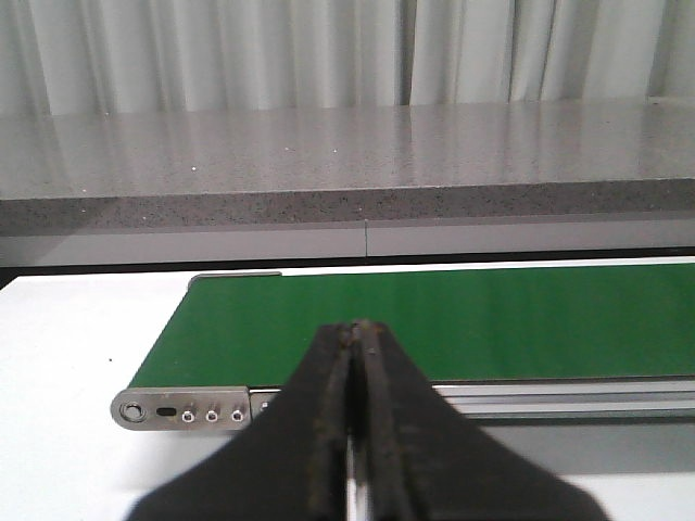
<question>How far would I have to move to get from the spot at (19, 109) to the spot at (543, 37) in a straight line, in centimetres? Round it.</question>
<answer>Roughly 112 centimetres.</answer>
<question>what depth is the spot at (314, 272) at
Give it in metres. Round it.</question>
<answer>The depth is 0.61 metres.</answer>
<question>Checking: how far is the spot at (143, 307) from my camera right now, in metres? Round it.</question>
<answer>0.55 metres, roughly.</answer>
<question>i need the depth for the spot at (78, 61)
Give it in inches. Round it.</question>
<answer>Somewhere near 45 inches.</answer>
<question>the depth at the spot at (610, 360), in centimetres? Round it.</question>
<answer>Around 32 centimetres.</answer>
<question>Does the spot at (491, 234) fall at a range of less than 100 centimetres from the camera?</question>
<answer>Yes</answer>
